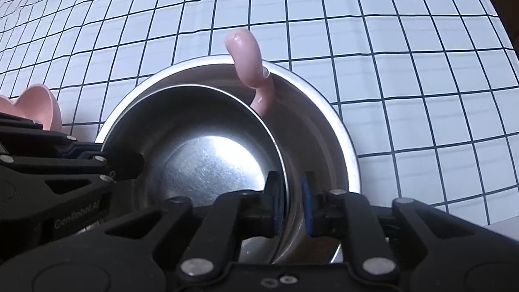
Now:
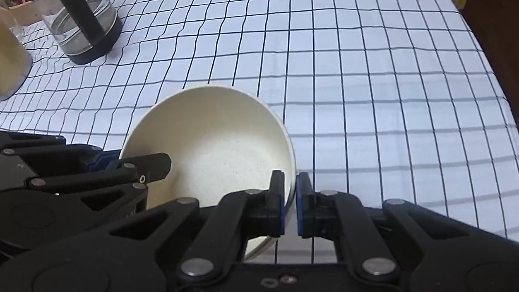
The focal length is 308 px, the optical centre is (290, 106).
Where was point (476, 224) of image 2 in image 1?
[438, 40]
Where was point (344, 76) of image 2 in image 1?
out of view
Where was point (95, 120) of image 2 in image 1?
[46, 6]
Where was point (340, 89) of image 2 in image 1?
out of view
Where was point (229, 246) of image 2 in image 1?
on the gripper
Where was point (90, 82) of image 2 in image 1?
out of view
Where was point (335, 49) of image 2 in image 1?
out of view
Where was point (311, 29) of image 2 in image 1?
out of view
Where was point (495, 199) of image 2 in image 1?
[456, 20]
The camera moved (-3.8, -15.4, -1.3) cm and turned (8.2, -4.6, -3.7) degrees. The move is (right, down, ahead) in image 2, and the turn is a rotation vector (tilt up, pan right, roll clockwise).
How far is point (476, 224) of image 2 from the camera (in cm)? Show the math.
Same point in image 1: (438, 40)
Lens distortion: too large to triangulate
Depth by eye ~ 29.1 cm
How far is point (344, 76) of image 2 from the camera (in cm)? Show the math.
Same point in image 1: out of view, so can't triangulate
Depth by eye ~ 42.7 cm
